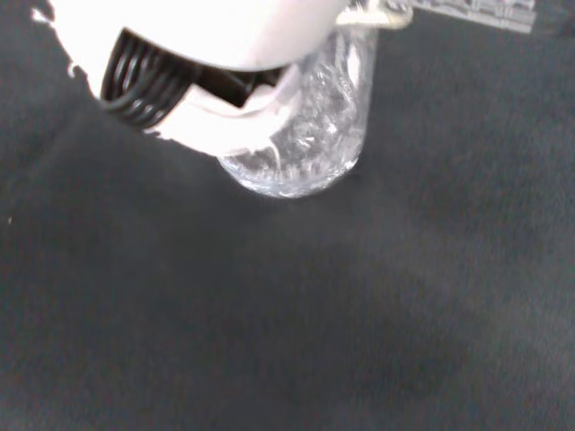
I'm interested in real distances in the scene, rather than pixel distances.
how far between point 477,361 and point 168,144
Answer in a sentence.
The distance of point 477,361 from point 168,144 is about 149 mm.

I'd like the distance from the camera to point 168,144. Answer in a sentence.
The estimated depth of point 168,144 from the camera is 234 mm.

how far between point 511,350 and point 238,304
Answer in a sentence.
The distance from point 511,350 to point 238,304 is 98 mm.

